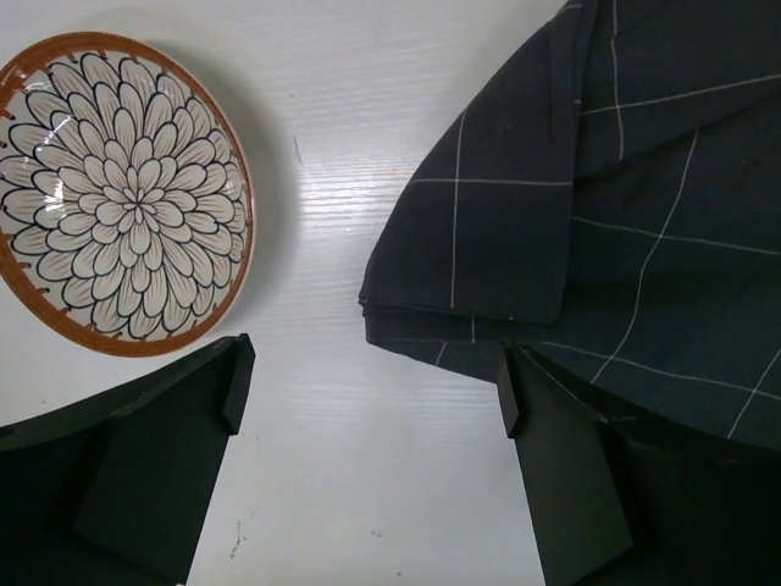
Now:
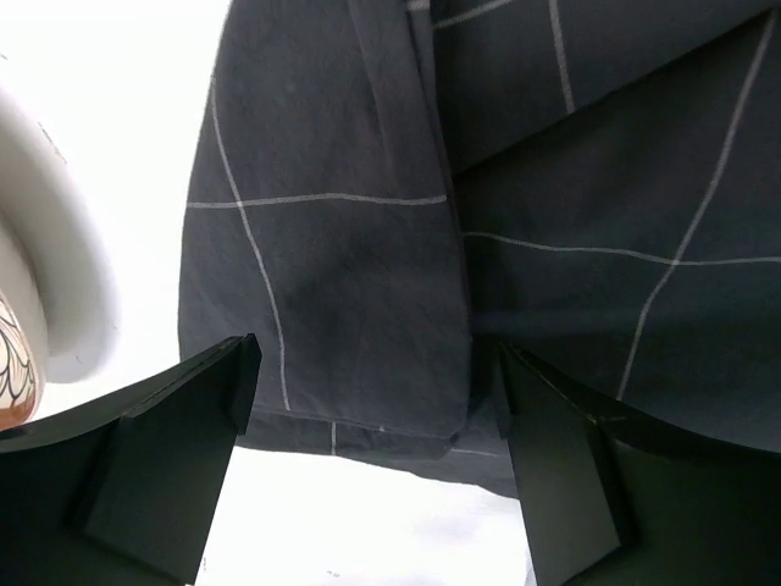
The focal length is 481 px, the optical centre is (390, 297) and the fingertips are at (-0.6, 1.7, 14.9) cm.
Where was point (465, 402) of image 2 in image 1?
[560, 302]
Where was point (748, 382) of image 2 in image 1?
[694, 303]
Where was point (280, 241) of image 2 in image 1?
[473, 208]
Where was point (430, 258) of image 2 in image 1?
[554, 216]
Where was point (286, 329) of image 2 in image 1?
[460, 258]
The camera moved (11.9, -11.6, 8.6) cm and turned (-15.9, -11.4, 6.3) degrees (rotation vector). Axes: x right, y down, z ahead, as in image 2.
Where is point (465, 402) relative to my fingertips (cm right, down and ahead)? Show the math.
Match in image 1: (560, 302)
Lens distortion: small
With the camera's turn undone = (560, 302) rotated by (15.9, 11.4, -6.3) degrees = (680, 131)
Parallax in y = 131 - 402 = -271 px
Pixels from centre = 131 - 297 = -166 px
Depth = (focal length · move down - pixels from centre · move ahead) / parallax = (481 · (-11.6) - (-166) · 8.6) / (-271) = (-5579.6 - (-1427.6)) / (-271) = -4152 / (-271) = 15.3 cm
Right of the camera = (x - centre x) · depth / focal length = (465 - 390) · 15.3 / 481 = 2.4 cm
Down from the camera = (y - centre y) · depth / focal length = (402 - 297) · 15.3 / 481 = 3.3 cm
From the fingertips = (right, down, depth) - fingertips = (2.4, 3.3, 15.3) - (-0.6, 1.7, 14.9) = (3.0, 1.6, 0.4) cm
Would closing now pinch that exact spot? maybe
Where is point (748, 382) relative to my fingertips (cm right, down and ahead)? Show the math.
Match in image 1: (694, 303)
Lens distortion: small
With the camera's turn undone = (694, 303) rotated by (15.9, 11.4, -6.3) degrees = (862, 107)
Parallax in y = 107 - 382 = -275 px
Pixels from centre = 107 - 297 = -190 px
Depth = (focal length · move down - pixels from centre · move ahead) / parallax = (481 · (-11.6) - (-190) · 8.6) / (-275) = (-5579.6 - (-1634)) / (-275) = -3945.6 / (-275) = 14.3 cm
Right of the camera ≈ 10.8 cm
Down from the camera ≈ 2.6 cm
From the fingertips = (right, down, depth) - fingertips = (10.8, 2.6, 14.3) - (-0.6, 1.7, 14.9) = (11.4, 0.9, -0.6) cm
Would closing now pinch that exact spot? no
